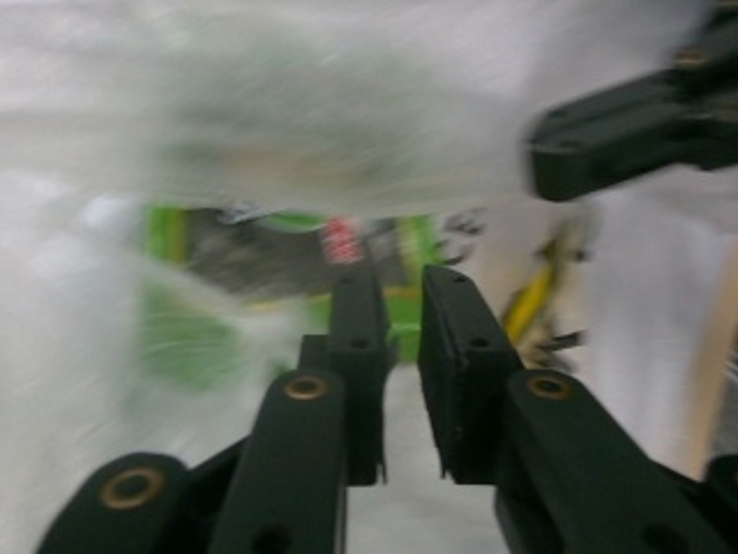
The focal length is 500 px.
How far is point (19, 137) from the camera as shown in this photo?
0.174 metres

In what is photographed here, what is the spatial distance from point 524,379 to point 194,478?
0.047 m

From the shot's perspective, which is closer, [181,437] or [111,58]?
[181,437]

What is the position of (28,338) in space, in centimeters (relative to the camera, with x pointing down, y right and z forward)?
(2.0, -10.9, 15.4)

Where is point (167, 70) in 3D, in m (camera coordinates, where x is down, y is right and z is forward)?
(-0.082, -0.080, 0.193)

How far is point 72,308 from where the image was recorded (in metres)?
0.161

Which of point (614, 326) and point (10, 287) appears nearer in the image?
point (10, 287)

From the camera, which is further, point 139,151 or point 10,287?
point 139,151

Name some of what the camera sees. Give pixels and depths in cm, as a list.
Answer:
- green packet (300, 261): 19.1 cm

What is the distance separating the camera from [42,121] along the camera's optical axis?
178mm

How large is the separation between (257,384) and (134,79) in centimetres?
12.7

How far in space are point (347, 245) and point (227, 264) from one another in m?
0.048

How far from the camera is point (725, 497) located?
5.7cm

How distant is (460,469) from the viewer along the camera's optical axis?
0.077 meters

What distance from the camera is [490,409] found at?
7.5 centimetres

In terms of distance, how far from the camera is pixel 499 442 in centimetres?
7.5

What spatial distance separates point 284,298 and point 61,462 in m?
0.087

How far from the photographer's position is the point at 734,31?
0.139 m
